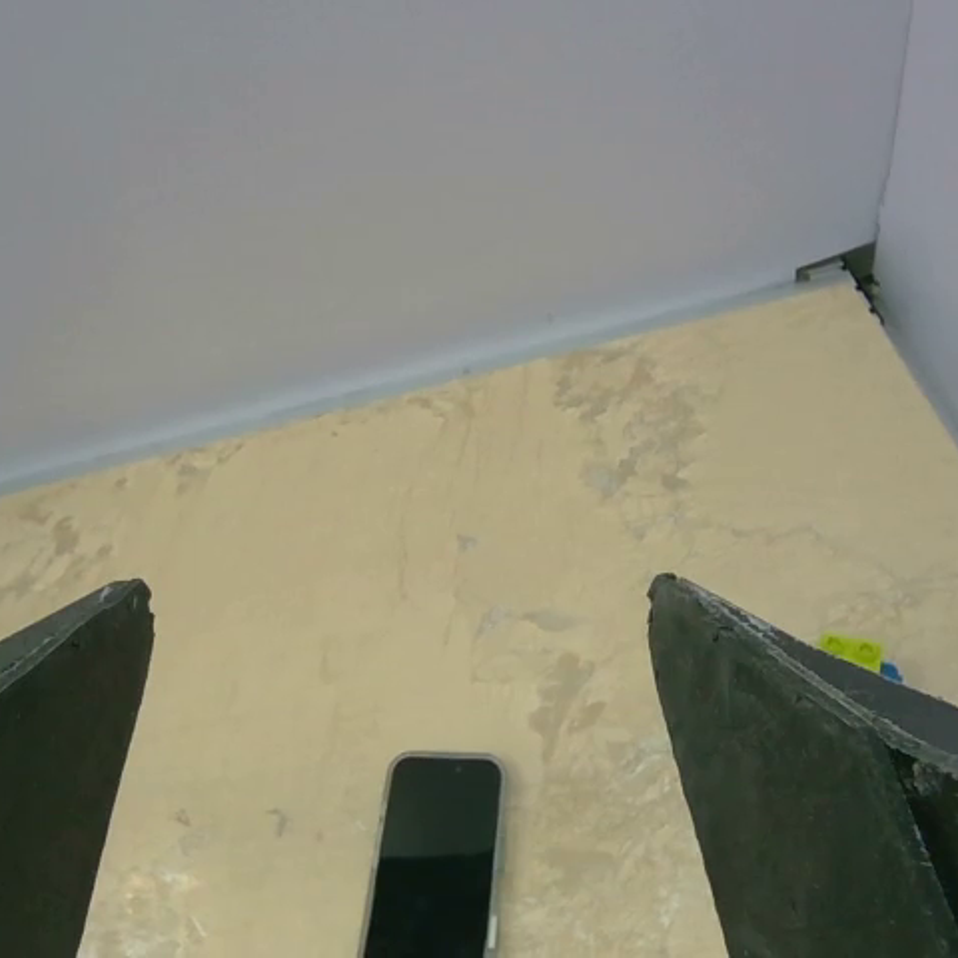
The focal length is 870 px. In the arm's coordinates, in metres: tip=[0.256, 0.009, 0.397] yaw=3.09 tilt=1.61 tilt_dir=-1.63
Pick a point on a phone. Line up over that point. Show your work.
Phone: at (440, 827)
Spot straight below the gripper: below the picture
Gap right in the picture ≈ -0.088 m
Gap up in the picture ≈ 0.137 m
Picture right, in the arm's axes = (cos(yaw), sin(yaw)) = (cos(3.09), sin(3.09)) = (-0.999, 0.052)
Picture up, in the arm's axes = (-sin(yaw), cos(yaw)) = (-0.052, -0.999)
Move = gap right × picture right + gap up × picture up = -0.088 × (-0.999, 0.052) + 0.137 × (-0.052, -0.999) = (0.081, -0.141) m
New position = tip + move = (0.256, 0.009) + (0.081, -0.141) = (0.337, -0.132) m
Distance to move = √(0.081² + (-0.141)²) = 0.163 m
Lined up before the move (within 0.02 m)? 0.163 ≥ 0.02, so no
